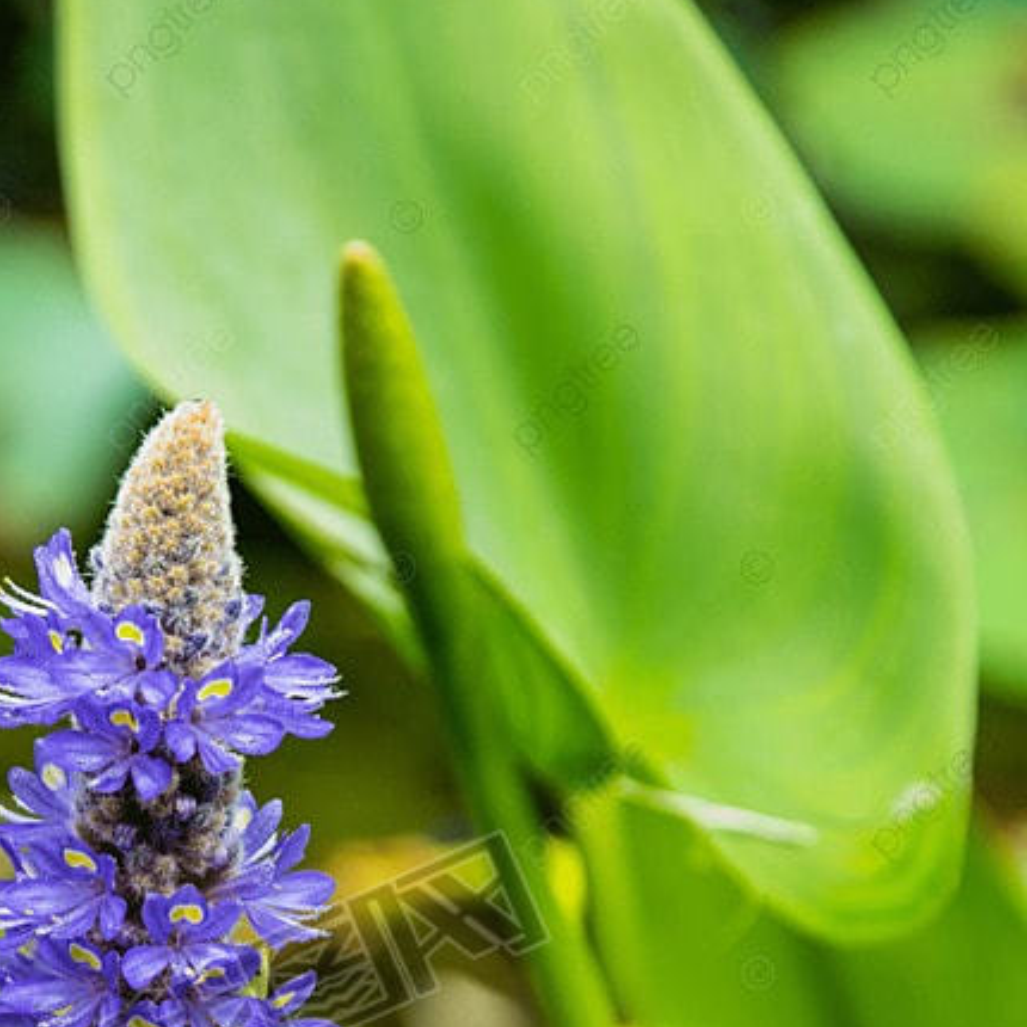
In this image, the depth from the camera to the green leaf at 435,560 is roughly 40.3cm.
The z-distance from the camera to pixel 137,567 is 32.8cm.
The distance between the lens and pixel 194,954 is 33.1cm.
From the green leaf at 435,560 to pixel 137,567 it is 8.2cm.
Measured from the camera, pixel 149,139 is 47.7cm away.
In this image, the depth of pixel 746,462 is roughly 45.6cm.
